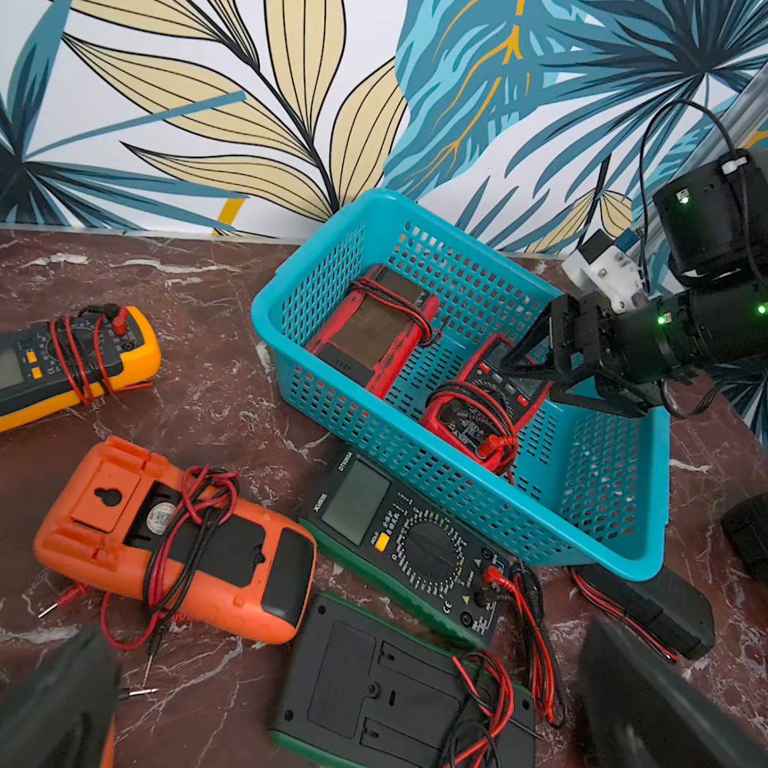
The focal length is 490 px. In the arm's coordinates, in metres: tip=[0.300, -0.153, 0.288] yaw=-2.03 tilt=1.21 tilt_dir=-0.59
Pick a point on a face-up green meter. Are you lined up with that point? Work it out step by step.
Face-up green meter: pixel (382, 530)
Spot straight below the gripper: (198, 766)
Offset right in the image: about 0.112 m
Offset up in the image: about 0.139 m
Image right, in the arm's axes = (cos(yaw), sin(yaw)) = (cos(-2.03), sin(-2.03)) = (-0.443, -0.896)
Image up, in the arm's axes = (-sin(yaw), cos(yaw)) = (0.896, -0.443)
Move = offset right * image right + offset up * image up = 0.112 * (-0.443, -0.896) + 0.139 * (0.896, -0.443) = (0.075, -0.162) m
New position = tip + move = (0.300, -0.153) + (0.075, -0.162) = (0.375, -0.315) m
Distance to move = sqrt(0.075^2 + (-0.162)^2) = 0.179 m
Lined up (within 0.02 m)? 0.179 >= 0.02, so no
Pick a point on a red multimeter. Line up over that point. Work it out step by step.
Red multimeter: pixel (478, 410)
Spot straight below the gripper: (198, 766)
Offset right in the image: about 0.196 m
Offset up in the image: about 0.242 m
Image right, in the arm's axes = (cos(yaw), sin(yaw)) = (cos(-2.03), sin(-2.03)) = (-0.443, -0.896)
Image up, in the arm's axes = (-sin(yaw), cos(yaw)) = (0.896, -0.443)
Move = offset right * image right + offset up * image up = 0.196 * (-0.443, -0.896) + 0.242 * (0.896, -0.443) = (0.130, -0.283) m
New position = tip + move = (0.300, -0.153) + (0.130, -0.283) = (0.430, -0.436) m
Distance to move = sqrt(0.130^2 + (-0.283)^2) = 0.311 m
Lined up before moving (within 0.02 m)? 0.311 >= 0.02, so no
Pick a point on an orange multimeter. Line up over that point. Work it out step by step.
Orange multimeter: pixel (48, 367)
Spot straight below the gripper: (198, 766)
Offset right in the image: about -0.158 m
Offset up in the image: about 0.218 m
Image right, in the arm's axes = (cos(yaw), sin(yaw)) = (cos(-2.03), sin(-2.03)) = (-0.443, -0.896)
Image up, in the arm's axes = (-sin(yaw), cos(yaw)) = (0.896, -0.443)
Move = offset right * image right + offset up * image up = -0.158 * (-0.443, -0.896) + 0.218 * (0.896, -0.443) = (0.265, 0.045) m
New position = tip + move = (0.300, -0.153) + (0.265, 0.045) = (0.565, -0.108) m
Distance to move = sqrt(0.265^2 + 0.045^2) = 0.269 m
Lined up before moving (within 0.02 m)? 0.269 >= 0.02, so no
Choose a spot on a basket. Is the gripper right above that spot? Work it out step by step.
Basket: pixel (585, 504)
Spot straight below the gripper: (198, 766)
Offset right in the image: about 0.303 m
Offset up in the image: about 0.179 m
Image right, in the arm's axes = (cos(yaw), sin(yaw)) = (cos(-2.03), sin(-2.03)) = (-0.443, -0.896)
Image up, in the arm's axes = (-sin(yaw), cos(yaw)) = (0.896, -0.443)
Move = offset right * image right + offset up * image up = 0.303 * (-0.443, -0.896) + 0.179 * (0.896, -0.443) = (0.026, -0.351) m
New position = tip + move = (0.300, -0.153) + (0.026, -0.351) = (0.326, -0.504) m
Distance to move = sqrt(0.026^2 + (-0.351)^2) = 0.352 m
Lined up (within 0.02 m)? 0.352 >= 0.02, so no
